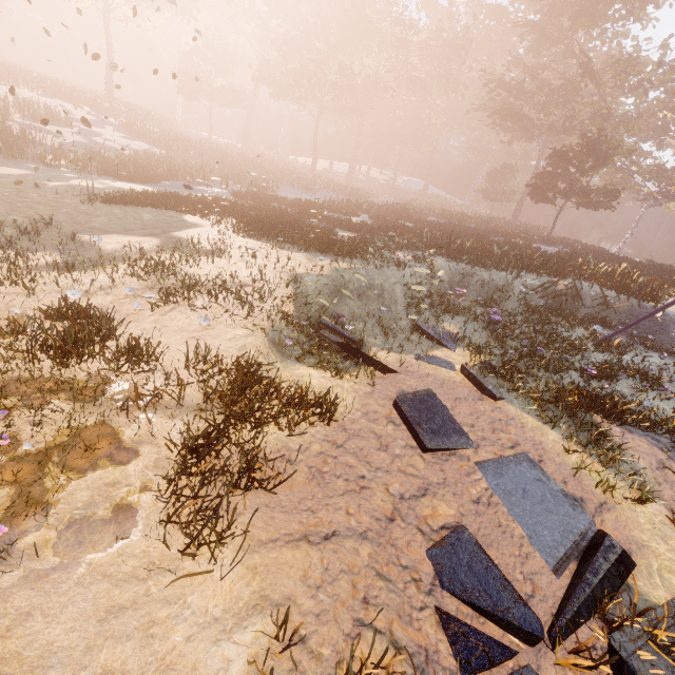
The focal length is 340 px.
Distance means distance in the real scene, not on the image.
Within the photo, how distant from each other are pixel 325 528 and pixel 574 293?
15234 mm

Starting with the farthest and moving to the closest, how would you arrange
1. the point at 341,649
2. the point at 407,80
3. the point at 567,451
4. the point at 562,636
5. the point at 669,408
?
the point at 407,80 > the point at 669,408 > the point at 567,451 > the point at 562,636 > the point at 341,649

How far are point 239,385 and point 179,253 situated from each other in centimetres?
699

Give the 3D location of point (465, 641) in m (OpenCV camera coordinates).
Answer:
(1.21, 2.87, 3.18)

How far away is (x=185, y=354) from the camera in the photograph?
226 inches

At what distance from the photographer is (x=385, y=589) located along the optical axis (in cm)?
345

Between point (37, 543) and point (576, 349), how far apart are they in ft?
41.8

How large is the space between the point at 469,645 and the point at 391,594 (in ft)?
2.58

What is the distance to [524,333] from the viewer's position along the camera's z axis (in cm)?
1108

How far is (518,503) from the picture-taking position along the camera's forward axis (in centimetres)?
483

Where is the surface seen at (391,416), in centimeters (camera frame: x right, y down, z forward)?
(99, 144, 618)

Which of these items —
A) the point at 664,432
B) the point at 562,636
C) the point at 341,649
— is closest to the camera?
the point at 341,649

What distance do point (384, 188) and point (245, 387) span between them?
72.4 metres

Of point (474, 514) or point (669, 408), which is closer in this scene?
point (474, 514)

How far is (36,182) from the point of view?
46.8 feet

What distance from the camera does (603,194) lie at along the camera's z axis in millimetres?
27594

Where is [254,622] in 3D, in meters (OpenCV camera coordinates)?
(-0.70, 2.41, 2.85)

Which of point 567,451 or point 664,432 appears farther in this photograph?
point 664,432

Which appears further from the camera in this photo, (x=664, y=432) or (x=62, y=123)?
(x=62, y=123)

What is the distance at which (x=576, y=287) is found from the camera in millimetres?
14734

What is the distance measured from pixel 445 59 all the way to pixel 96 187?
5126cm

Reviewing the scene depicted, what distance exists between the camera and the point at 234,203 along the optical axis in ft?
61.2

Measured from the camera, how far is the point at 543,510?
4746 millimetres
